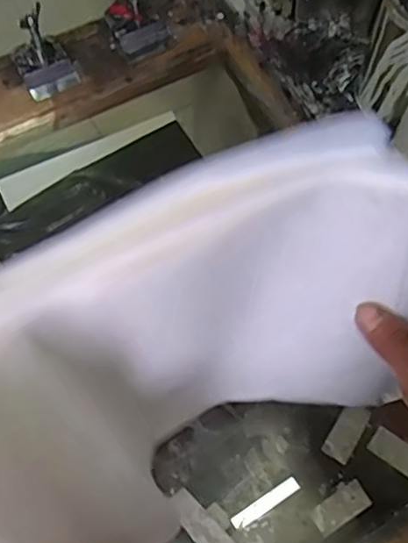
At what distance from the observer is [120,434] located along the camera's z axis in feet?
1.37

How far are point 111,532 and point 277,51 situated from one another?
0.58m

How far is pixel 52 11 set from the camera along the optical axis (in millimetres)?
1761

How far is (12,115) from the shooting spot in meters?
0.73

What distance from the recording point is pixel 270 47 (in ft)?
2.52

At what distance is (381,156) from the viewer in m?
0.31

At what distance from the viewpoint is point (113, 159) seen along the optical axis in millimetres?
706

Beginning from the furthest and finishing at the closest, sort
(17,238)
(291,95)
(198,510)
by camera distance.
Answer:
(291,95)
(17,238)
(198,510)

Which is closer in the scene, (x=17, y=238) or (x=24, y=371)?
(x=24, y=371)

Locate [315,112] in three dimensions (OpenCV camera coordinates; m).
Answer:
(0.129, -0.183, 0.738)

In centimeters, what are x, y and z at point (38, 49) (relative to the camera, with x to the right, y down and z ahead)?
(-18.6, -24.9, 72.4)

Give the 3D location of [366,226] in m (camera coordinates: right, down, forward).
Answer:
(0.089, -0.024, 0.347)

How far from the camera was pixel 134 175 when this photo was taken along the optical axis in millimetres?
716

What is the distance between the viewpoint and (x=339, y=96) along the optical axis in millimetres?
747

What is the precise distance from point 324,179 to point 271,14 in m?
0.54

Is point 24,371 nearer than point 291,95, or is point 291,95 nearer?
point 24,371

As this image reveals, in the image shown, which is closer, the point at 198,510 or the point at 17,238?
the point at 198,510

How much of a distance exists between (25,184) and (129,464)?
14.90 inches

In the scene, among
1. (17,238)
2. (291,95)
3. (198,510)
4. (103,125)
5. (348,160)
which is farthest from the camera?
(103,125)

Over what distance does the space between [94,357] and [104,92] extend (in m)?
0.46

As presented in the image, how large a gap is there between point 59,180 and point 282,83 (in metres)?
0.28

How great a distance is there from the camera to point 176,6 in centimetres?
79.3
